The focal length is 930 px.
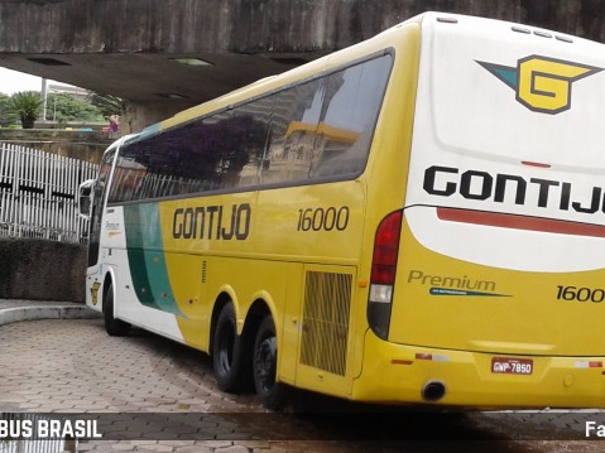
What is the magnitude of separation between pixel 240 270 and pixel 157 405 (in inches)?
65.1

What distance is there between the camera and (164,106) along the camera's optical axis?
928 inches

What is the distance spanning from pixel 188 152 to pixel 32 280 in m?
8.24

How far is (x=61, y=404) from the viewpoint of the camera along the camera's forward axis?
28.6 feet

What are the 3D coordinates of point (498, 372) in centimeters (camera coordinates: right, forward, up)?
(147, 697, -110)

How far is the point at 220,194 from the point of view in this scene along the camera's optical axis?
10575 millimetres

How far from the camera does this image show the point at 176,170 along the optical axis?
12.5 metres

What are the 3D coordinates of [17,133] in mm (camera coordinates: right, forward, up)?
(-8069, 26357, 2642)

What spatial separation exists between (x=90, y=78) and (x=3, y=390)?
12606 millimetres

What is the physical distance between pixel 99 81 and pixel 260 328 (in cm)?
1323

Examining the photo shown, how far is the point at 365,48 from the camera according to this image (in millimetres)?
7923

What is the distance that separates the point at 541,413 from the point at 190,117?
5.88m

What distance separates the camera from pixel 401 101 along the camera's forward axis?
276 inches

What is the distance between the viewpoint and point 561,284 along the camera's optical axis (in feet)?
23.6

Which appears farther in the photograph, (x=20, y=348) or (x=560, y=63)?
(x=20, y=348)

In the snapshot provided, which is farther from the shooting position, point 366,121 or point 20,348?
point 20,348

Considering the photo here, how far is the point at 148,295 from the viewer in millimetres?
13436

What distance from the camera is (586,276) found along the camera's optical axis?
23.8ft

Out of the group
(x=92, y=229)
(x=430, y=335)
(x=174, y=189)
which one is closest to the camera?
(x=430, y=335)

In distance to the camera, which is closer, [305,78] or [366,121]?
[366,121]

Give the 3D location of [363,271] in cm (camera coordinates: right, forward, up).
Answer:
(46, 698, -34)

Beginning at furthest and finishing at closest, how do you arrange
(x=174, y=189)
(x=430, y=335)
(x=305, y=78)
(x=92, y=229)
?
(x=92, y=229)
(x=174, y=189)
(x=305, y=78)
(x=430, y=335)

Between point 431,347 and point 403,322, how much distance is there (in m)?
0.28
